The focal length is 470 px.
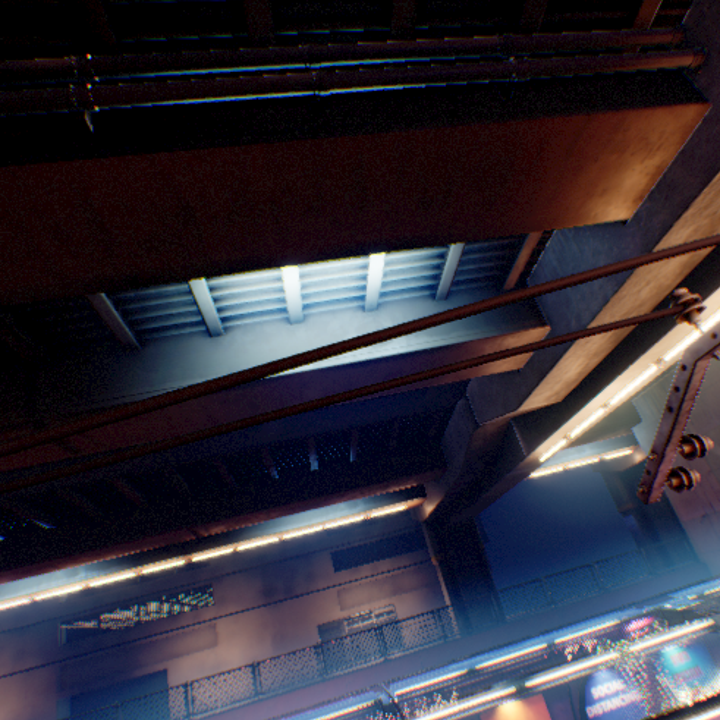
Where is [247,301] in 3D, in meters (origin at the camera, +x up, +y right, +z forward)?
(1.21, -2.38, 10.22)

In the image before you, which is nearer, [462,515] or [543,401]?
[543,401]

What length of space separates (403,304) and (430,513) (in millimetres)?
18033

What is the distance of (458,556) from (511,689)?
2062cm

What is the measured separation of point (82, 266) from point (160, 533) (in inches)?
611

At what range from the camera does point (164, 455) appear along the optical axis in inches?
672

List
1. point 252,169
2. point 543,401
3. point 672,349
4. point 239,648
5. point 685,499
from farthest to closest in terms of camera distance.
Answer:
point 239,648, point 685,499, point 543,401, point 672,349, point 252,169

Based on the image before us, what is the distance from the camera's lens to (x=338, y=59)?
19.8 ft

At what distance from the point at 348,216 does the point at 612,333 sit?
7.03 m

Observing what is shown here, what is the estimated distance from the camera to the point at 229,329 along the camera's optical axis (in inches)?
423

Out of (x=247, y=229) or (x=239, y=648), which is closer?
(x=247, y=229)

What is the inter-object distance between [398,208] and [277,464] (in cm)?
1504

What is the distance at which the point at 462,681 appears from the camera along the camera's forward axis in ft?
53.9

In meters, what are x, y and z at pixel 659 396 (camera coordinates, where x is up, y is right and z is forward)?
(-1.74, 13.98, 21.18)

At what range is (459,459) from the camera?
19.1 metres

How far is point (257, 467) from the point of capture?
1971cm

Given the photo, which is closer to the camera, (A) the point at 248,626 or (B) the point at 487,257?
(B) the point at 487,257

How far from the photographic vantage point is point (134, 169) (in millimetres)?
5538

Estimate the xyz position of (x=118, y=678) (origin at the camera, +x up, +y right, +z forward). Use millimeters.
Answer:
(-23389, -17692, 33668)

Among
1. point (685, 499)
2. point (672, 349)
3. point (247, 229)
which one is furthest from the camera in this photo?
point (685, 499)

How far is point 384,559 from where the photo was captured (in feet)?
127

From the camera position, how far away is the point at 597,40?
6.57 m

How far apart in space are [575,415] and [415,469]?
29.4 ft
